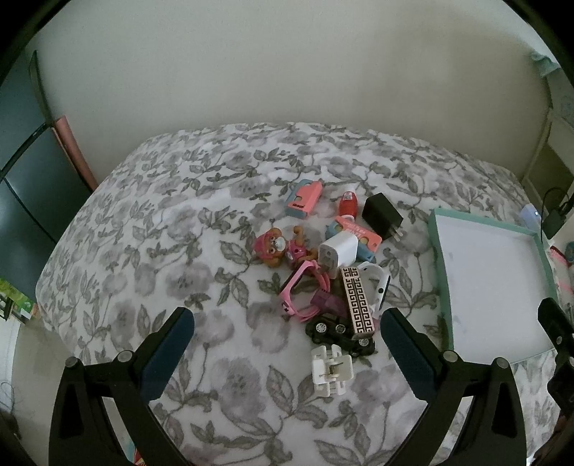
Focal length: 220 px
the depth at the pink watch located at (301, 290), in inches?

roughly 10.0 in

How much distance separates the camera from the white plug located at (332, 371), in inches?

roughly 6.4 in

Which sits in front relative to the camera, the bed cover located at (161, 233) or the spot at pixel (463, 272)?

the spot at pixel (463, 272)

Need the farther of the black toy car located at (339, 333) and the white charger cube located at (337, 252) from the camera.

the white charger cube

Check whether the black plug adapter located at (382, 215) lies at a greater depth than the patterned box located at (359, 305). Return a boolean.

true

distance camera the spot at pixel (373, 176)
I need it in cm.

roughly 34.9 cm

